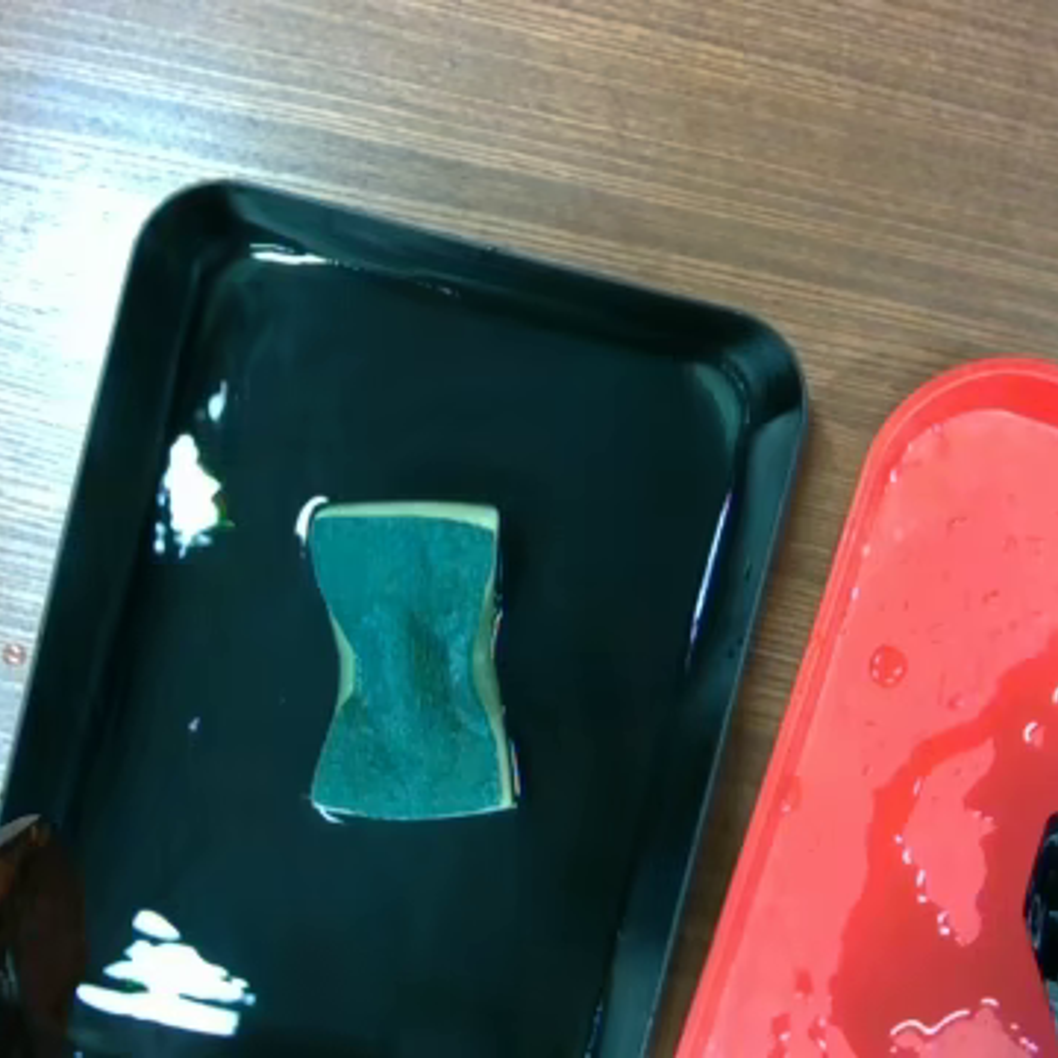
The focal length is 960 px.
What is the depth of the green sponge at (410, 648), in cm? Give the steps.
Physical size: about 8.9 cm
Opposite edges: (407, 502), (415, 817)
Apparent size = sqrt((415 - 407)^2 + (817 - 502)^2) = 315 px
Depth = focal length * physical size / apparent size = 960 * 8.9 / 315 = 27.1 cm
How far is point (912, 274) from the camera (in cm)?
30.5
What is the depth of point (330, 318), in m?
0.294
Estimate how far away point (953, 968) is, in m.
0.306
